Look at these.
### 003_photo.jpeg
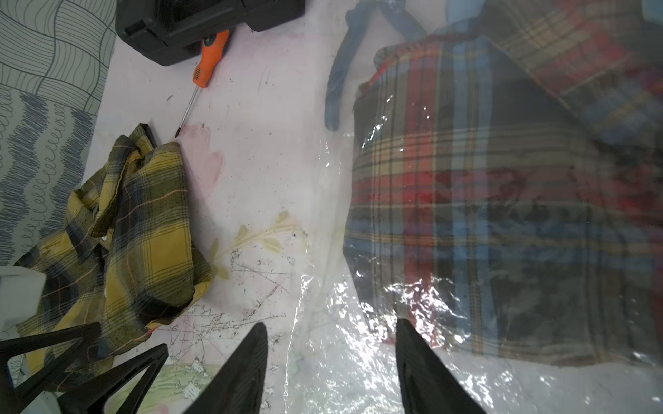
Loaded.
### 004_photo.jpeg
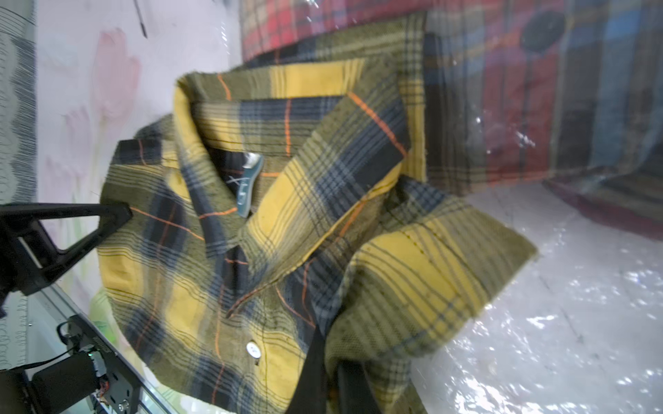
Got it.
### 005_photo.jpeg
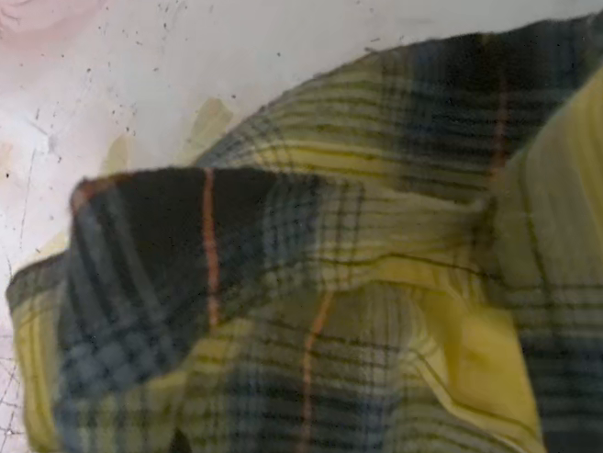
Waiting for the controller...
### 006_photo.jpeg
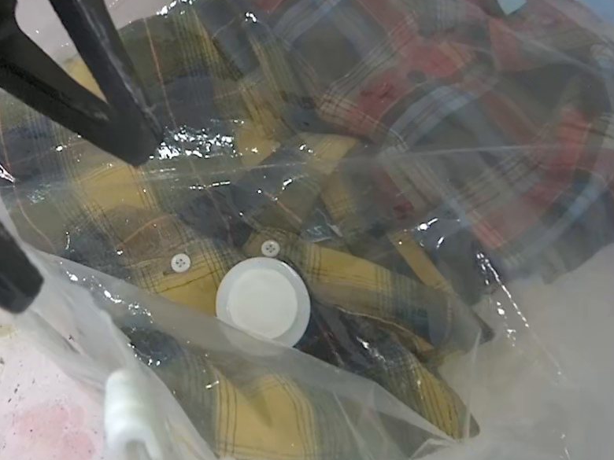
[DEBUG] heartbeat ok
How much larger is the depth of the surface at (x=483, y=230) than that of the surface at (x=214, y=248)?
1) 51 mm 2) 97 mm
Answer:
1
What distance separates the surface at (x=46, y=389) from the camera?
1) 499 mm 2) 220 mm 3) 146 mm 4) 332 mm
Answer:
4
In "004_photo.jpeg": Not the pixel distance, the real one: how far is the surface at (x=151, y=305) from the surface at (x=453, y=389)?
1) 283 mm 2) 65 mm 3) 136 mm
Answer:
1
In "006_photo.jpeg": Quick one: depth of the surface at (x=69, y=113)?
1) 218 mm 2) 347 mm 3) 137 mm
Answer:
3
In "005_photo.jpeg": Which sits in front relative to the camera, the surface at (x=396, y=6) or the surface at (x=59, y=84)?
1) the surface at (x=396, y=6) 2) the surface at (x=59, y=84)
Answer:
1
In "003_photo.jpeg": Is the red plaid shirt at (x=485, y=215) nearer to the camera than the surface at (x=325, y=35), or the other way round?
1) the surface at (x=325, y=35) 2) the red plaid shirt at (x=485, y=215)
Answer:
2
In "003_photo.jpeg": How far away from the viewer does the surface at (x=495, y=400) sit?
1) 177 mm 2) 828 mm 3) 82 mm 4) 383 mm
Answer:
1
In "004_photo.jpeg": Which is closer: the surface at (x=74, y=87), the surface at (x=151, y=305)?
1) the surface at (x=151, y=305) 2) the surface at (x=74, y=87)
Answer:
1
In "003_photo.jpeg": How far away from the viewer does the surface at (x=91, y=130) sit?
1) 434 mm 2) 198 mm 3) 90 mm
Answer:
1
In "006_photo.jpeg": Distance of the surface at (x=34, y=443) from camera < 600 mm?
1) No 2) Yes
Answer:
2
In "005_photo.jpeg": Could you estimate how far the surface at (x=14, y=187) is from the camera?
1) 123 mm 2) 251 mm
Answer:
2
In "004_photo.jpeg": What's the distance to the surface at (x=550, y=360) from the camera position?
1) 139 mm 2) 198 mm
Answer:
1
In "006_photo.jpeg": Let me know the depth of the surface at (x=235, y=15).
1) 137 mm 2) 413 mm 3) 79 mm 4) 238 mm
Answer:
2
